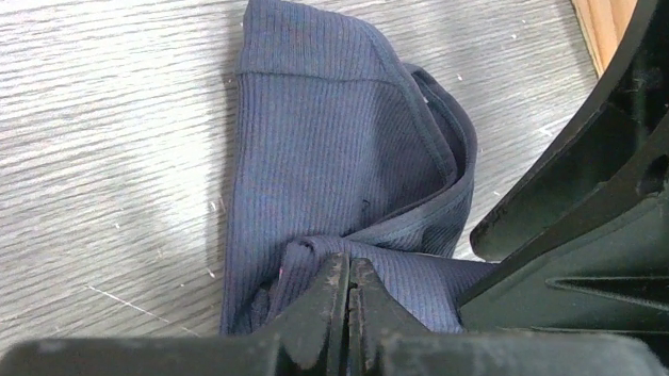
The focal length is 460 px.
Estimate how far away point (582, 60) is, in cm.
25.2
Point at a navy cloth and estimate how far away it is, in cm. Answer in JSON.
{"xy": [355, 141], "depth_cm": 16.1}
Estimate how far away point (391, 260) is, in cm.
15.5
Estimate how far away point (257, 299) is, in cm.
14.7
